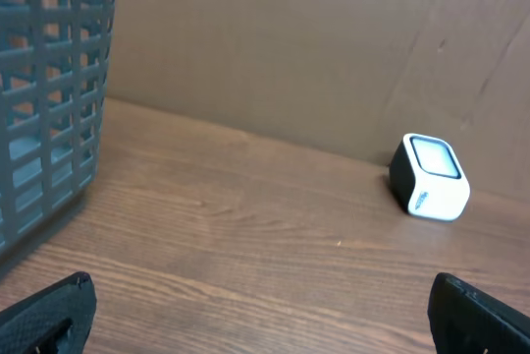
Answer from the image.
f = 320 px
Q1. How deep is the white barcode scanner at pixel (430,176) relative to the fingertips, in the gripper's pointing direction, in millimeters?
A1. Approximately 346 mm.

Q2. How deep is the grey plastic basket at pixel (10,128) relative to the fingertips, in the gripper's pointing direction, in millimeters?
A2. Approximately 118 mm.

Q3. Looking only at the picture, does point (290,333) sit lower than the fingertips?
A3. Yes.

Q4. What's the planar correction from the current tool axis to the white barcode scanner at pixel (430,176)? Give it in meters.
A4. Right by 0.25 m; down by 0.13 m.

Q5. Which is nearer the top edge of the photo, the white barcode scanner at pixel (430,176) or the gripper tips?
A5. The white barcode scanner at pixel (430,176).

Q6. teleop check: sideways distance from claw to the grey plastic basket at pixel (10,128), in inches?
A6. Left by 6 in.

